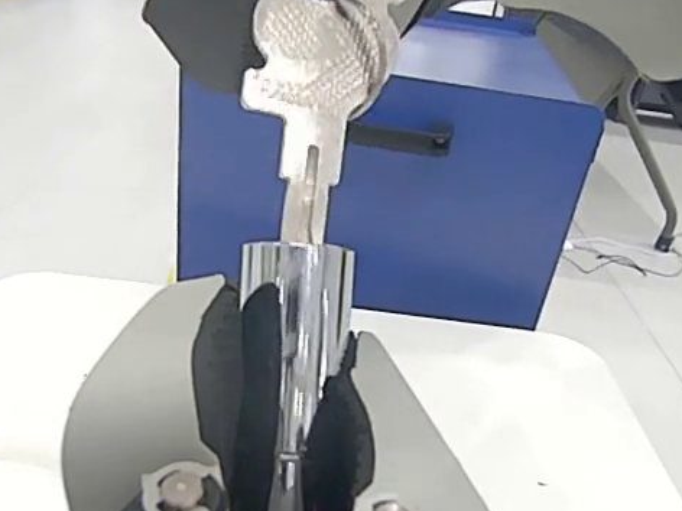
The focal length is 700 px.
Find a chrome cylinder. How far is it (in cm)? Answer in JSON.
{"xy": [312, 279], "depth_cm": 11.7}
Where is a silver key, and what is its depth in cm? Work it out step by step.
Position in the image: (333, 46)
Opposite edges: (242, 83), (367, 105)
Span in pixels = sqrt((367 - 242)^2 + (105 - 83)^2) = 127 px
Actual span ≈ 2.2 cm
Depth = focal length * actual span / span in pixels = 700 * 2.2 / 127 = 12.1 cm
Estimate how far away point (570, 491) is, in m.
0.51
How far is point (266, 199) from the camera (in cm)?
72.2
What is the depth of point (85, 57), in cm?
403.3
